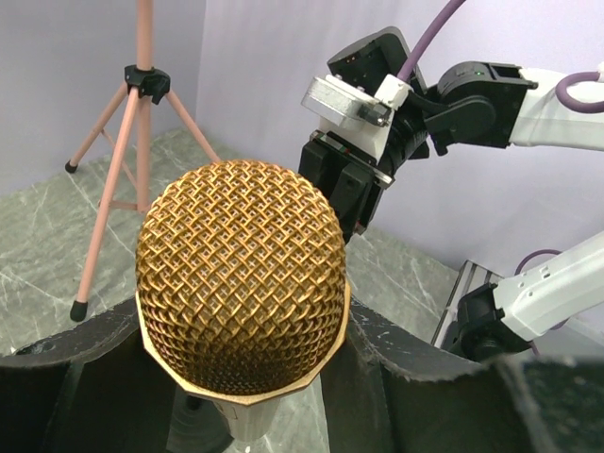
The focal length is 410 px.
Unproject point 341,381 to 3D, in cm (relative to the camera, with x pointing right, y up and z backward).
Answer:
(0.8, -3.3, -8.7)

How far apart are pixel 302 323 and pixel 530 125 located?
0.36 meters

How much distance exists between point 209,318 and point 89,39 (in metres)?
0.76

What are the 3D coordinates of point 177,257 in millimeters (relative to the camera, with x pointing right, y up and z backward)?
(-23, -6, -75)

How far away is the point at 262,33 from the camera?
0.82m

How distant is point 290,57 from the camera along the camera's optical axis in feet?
2.68

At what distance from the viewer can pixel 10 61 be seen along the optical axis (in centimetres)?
56.8

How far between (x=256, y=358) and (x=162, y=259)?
26mm

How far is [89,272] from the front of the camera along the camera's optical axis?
1.652 ft

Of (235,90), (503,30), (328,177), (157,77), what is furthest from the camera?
(235,90)

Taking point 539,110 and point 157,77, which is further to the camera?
point 157,77

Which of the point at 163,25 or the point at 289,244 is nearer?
the point at 289,244

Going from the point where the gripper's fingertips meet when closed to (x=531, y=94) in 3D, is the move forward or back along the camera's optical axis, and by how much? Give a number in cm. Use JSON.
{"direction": "forward", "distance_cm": 20.0}

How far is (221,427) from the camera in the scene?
44.7cm

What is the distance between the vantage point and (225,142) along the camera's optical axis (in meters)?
0.99

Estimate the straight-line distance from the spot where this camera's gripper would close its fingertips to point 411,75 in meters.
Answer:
0.29

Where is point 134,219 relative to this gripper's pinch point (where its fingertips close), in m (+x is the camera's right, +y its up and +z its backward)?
(-0.272, 0.031, -0.535)

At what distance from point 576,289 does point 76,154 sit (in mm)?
755

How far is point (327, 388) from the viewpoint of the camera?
105mm

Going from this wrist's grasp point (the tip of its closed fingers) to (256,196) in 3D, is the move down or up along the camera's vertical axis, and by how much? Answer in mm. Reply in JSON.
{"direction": "up", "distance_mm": 24}

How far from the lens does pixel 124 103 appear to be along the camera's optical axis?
777 mm

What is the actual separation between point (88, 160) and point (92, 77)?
0.16 m

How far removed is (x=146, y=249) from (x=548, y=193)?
771 mm

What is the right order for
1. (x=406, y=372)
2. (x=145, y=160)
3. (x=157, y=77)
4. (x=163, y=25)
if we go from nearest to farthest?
1. (x=406, y=372)
2. (x=157, y=77)
3. (x=145, y=160)
4. (x=163, y=25)

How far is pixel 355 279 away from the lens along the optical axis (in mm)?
713

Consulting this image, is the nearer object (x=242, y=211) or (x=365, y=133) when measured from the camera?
(x=242, y=211)

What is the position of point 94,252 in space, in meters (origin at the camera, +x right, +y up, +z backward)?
(-0.267, -0.033, -0.504)
